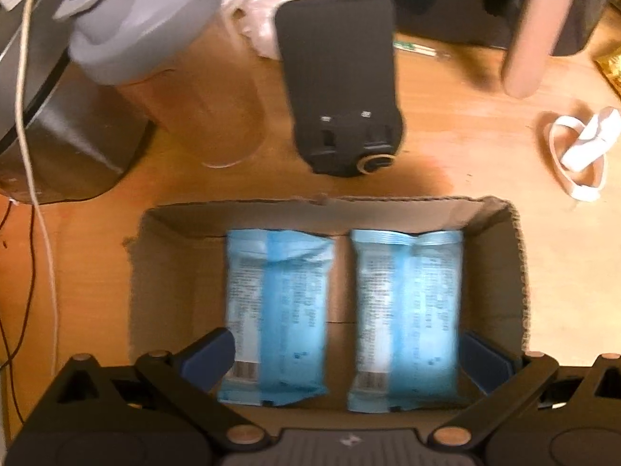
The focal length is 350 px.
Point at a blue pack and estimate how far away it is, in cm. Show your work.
Location: (277, 281)
Edge pixels: (226, 315), (326, 320)
Apparent size = √((326 − 226)² + (320 − 315)²) = 100 px
Physical size ≈ 7.0 cm
Depth = focal length × physical size ÷ apparent size = 350 × 7.0 ÷ 100 = 24.5 cm
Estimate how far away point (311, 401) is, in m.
0.234
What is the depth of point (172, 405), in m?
0.065
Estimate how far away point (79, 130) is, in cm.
18.6
